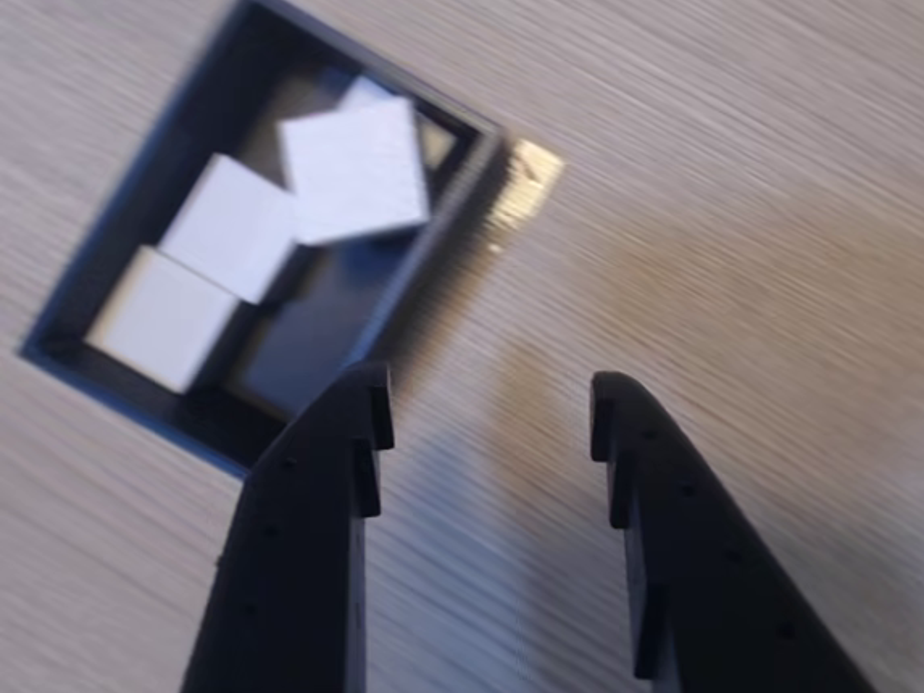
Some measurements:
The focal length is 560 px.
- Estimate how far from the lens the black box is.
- About 19.6 centimetres from the camera.
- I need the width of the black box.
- Approximately 9.8 centimetres.
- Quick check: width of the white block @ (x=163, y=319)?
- About 3.9 centimetres.
